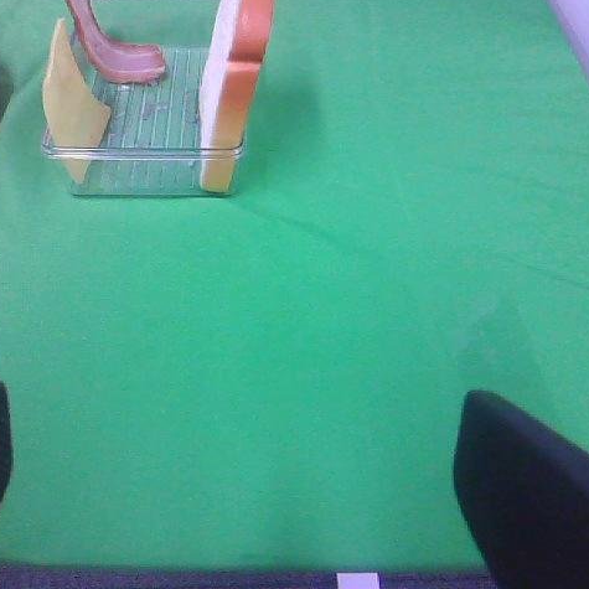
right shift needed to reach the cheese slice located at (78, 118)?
no
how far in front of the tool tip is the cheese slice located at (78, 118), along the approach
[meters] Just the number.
0.35
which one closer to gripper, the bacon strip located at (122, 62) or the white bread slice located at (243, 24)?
white bread slice
